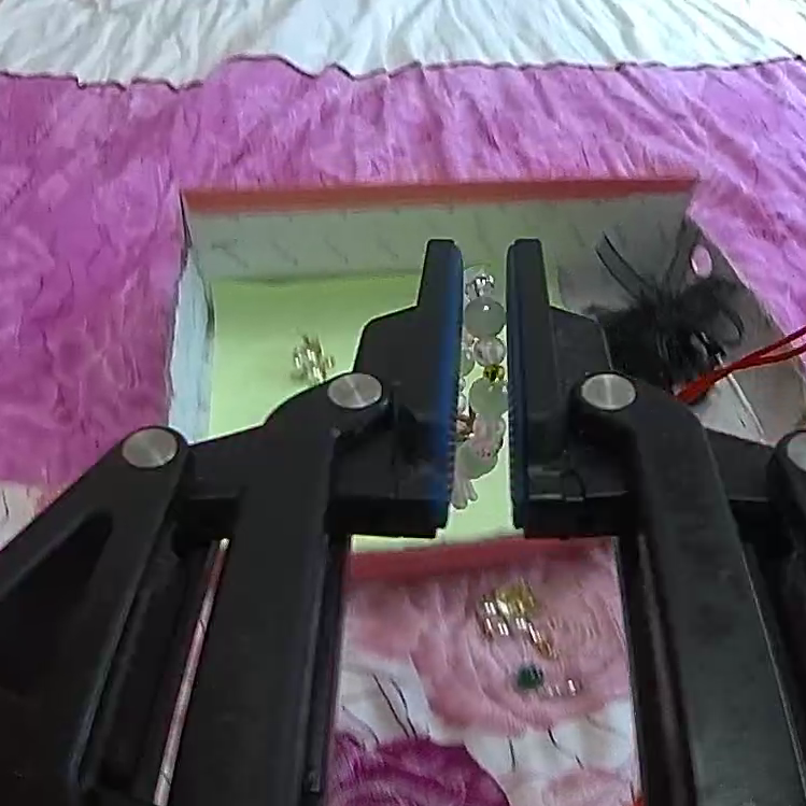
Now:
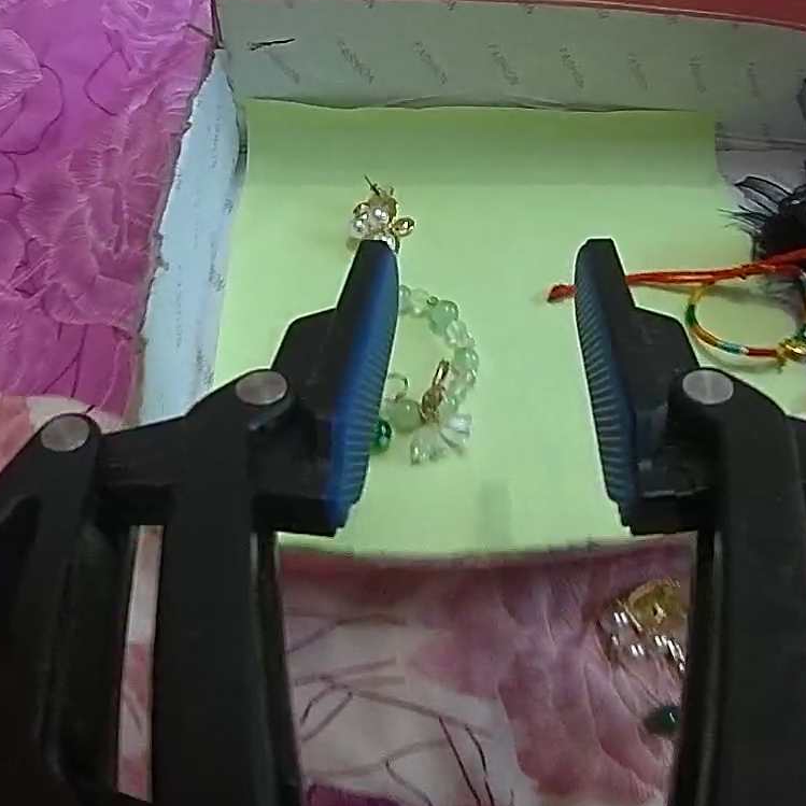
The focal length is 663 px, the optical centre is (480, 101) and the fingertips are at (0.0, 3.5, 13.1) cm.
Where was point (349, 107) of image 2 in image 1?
[282, 282]
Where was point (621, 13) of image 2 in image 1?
[464, 206]
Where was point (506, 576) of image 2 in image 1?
[410, 581]
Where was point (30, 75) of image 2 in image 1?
[45, 262]
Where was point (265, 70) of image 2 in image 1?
[222, 261]
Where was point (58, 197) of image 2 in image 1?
[79, 352]
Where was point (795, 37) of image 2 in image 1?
[601, 205]
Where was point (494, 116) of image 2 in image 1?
[384, 282]
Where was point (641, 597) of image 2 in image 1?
[505, 594]
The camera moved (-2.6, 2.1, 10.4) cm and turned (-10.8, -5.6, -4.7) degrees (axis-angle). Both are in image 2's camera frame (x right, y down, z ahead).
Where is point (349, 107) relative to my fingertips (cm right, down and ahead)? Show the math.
Same point in image 1: (282, 282)
Lens distortion: too large to triangulate
Depth by eye ~ 24.3 cm
Right of the camera = (x - centre x) * depth / focal length = (349 - 480) * 24.3 / 663 = -4.8 cm
Down from the camera = (y - centre y) * depth / focal length = (107 - 101) * 24.3 / 663 = 0.2 cm
From the fingertips = (right, down, depth) - fingertips = (-4.8, 0.2, 24.3) - (0.0, 3.5, 13.1) = (-4.8, -3.3, 11.2) cm
Is that point where the fingertips would close? no
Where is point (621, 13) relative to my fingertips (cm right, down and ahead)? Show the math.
Same point in image 1: (464, 206)
Lens distortion: small
Without the rotation = (464, 206) rotated by (10.8, 5.6, 4.7) degrees = (525, 81)
Parallax in x = 525 - 621 = -96 px
Pixels from centre = 525 - 480 = 45 px
Depth = (focal length * move right - pixels from centre * move ahead) / parallax = (663 * (-2.6) - 45 * 10.4) / (-96) = (-1723.8 - 468) / (-96) = -2191.8 / (-96) = 22.8 cm
Right of the camera ~ 5.0 cm
Down from the camera ~ -3.1 cm
From the fingertips = (right, down, depth) - fingertips = (5.0, -3.1, 22.8) - (0.0, 3.5, 13.1) = (5.0, -6.6, 9.7) cm
Is that point where the fingertips would close? no
